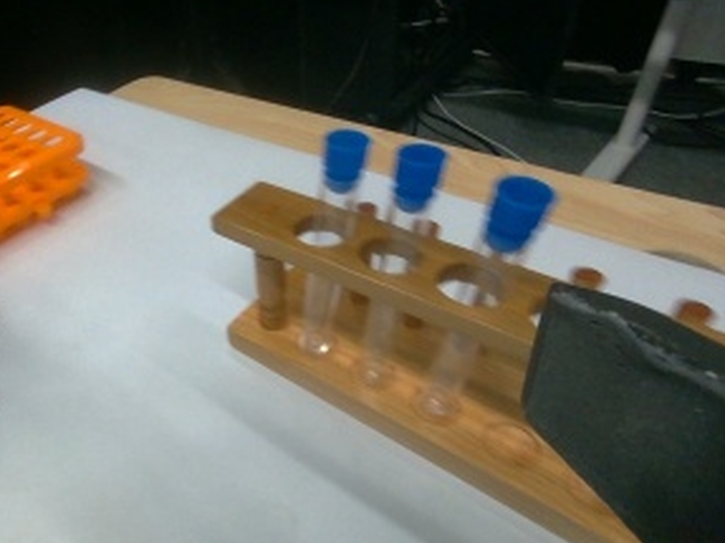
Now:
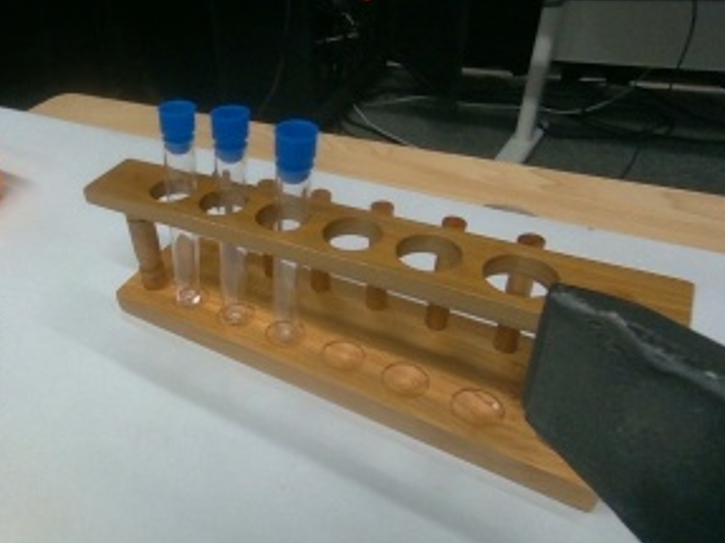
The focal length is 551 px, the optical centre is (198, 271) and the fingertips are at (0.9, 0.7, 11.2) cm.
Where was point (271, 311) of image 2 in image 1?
[419, 375]
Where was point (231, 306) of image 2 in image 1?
[366, 362]
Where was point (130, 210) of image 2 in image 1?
[263, 247]
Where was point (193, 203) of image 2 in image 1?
[350, 251]
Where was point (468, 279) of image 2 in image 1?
out of view
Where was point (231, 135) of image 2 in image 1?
[419, 182]
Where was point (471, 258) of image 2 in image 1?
out of view
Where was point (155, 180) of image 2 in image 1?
[299, 215]
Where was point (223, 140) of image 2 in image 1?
[407, 186]
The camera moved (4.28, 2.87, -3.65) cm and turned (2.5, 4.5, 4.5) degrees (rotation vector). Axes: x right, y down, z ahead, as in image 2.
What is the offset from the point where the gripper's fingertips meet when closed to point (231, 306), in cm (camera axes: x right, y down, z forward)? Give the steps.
In image 1: (366, 362)
Lens distortion: small
With the camera's turn undone = (366, 362) rotated by (-2.5, -4.5, -4.5) degrees = (328, 373)
Disparity in x = 328 - 231 = 97 px
Pixels from centre = 328 - 198 = 130 px
Depth = (focal length * move right - pixels from centre * move ahead) / disparity = (551 * 4.28 - 130 * (-3.65)) / 97 = (2358.28 - (-474.5)) / 97 = 2832.78 / 97 = 29.2 cm
Right of the camera = (x - centre x) * depth / focal length = (231 - 198) * 29.2 / 551 = 1.7 cm
Down from the camera = (y - centre y) * depth / focal length = (306 - 271) * 29.2 / 551 = 1.9 cm
Offset = (right, down, depth) - fingertips = (1.7, 1.9, 29.2) - (0.9, 0.7, 11.2) = (0.8, 1.2, 18.0) cm
Between the fingers? no
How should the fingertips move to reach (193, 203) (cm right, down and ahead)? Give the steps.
In image 1: (350, 251)
Lens distortion: small
With the camera's turn undone = (350, 251) rotated by (-2.5, -4.5, -4.5) degrees = (303, 265)
Disparity in x = 303 - 193 = 110 px
Pixels from centre = 303 - 198 = 105 px
Depth = (focal length * move right - pixels from centre * move ahead) / disparity = (551 * 4.28 - 105 * (-3.65)) / 110 = (2358.28 - (-383.25)) / 110 = 2741.53 / 110 = 24.9 cm
Right of the camera = (x - centre x) * depth / focal length = (193 - 198) * 24.9 / 551 = -0.2 cm
Down from the camera = (y - centre y) * depth / focal length = (203 - 271) * 24.9 / 551 = -3.1 cm
Offset = (right, down, depth) - fingertips = (-0.2, -3.1, 24.9) - (0.9, 0.7, 11.2) = (-1.1, -3.8, 13.7) cm
Between the fingers? no
